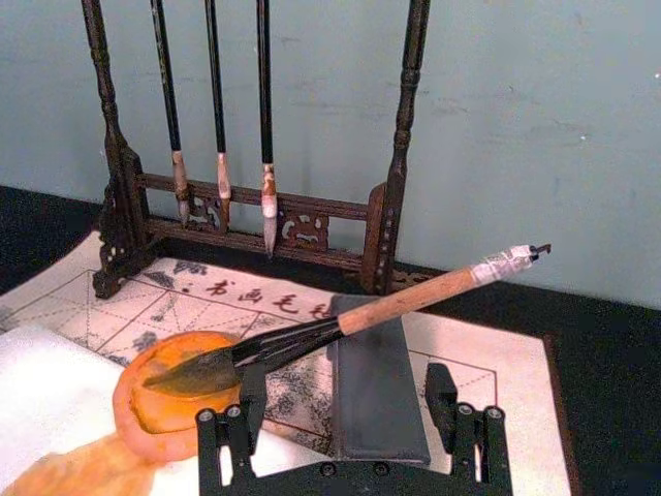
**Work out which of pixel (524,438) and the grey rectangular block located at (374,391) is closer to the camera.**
the grey rectangular block located at (374,391)

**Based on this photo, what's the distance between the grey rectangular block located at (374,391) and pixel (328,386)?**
9 centimetres

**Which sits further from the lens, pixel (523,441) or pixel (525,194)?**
pixel (525,194)

